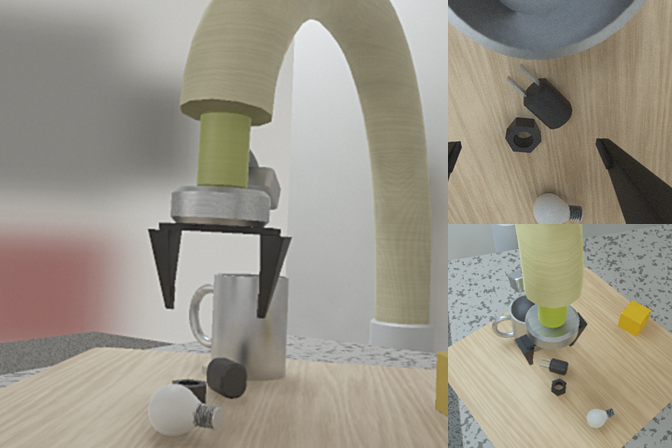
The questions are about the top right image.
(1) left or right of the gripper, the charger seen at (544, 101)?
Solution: Right.
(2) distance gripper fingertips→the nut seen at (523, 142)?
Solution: Roughly 2.8 in.
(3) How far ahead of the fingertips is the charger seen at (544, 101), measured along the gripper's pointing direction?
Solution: Roughly 1.4 in.
